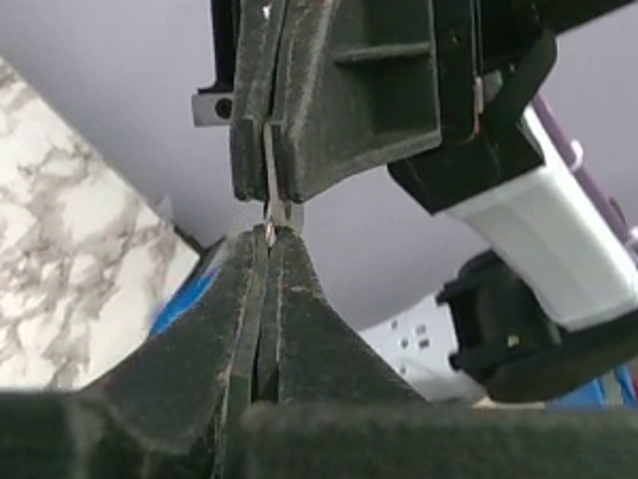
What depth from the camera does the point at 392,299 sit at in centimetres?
96.7

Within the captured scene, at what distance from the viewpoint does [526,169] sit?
0.37m

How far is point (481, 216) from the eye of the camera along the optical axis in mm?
405

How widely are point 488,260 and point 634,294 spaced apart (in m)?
0.11

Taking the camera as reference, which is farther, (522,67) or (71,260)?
(71,260)

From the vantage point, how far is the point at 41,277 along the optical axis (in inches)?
30.26

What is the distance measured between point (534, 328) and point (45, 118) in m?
0.56

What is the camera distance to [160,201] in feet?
3.10

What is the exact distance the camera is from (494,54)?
0.31 m

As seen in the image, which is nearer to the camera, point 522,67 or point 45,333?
point 522,67

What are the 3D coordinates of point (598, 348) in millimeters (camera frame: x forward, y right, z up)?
(508, 167, -64)

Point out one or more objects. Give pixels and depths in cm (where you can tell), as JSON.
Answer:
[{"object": "thin silver key", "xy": [275, 205], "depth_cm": 14.5}, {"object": "blue keyring", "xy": [179, 307]}]

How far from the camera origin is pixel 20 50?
0.88 metres

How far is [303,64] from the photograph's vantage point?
5.95 inches

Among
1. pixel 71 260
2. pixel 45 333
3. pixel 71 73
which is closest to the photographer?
pixel 45 333

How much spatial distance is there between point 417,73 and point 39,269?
63.6cm

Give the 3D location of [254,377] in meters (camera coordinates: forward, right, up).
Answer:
(0.087, -0.007, -0.014)

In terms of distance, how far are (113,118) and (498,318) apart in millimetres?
525
